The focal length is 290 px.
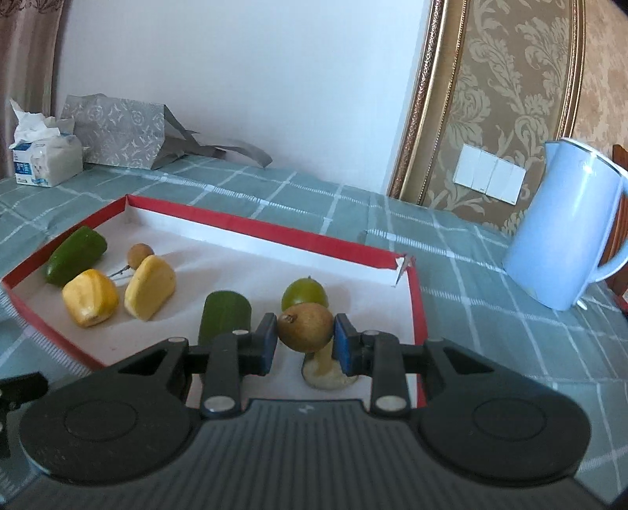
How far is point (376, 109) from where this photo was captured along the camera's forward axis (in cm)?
61.9

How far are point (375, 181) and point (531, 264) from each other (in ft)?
1.459

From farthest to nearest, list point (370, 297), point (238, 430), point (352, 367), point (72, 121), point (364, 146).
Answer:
point (364, 146) → point (72, 121) → point (370, 297) → point (352, 367) → point (238, 430)

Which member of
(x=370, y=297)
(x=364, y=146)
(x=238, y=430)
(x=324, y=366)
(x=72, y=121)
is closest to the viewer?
(x=238, y=430)

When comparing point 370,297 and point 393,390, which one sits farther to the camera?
point 370,297

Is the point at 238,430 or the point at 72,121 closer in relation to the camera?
the point at 238,430

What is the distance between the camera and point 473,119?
496mm

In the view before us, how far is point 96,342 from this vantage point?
161 mm

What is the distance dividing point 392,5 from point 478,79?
270mm

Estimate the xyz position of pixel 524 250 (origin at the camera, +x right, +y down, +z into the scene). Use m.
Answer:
(0.324, 0.002, 0.342)

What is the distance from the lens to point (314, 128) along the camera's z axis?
26.33 inches

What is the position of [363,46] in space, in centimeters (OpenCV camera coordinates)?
(13.6, -47.1, 55.2)

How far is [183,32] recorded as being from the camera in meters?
0.588

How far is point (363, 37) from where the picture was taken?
0.541 meters

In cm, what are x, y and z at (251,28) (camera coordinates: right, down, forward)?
(-13.4, -55.2, 56.9)

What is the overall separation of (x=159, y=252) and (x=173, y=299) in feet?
0.233

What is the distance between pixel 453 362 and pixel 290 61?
0.719m

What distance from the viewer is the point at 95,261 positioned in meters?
0.229

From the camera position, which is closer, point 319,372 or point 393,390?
point 393,390

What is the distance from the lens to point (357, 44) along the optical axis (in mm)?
552

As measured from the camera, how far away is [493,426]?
0.138 ft

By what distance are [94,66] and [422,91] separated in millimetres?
1020

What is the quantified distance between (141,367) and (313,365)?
11.1cm
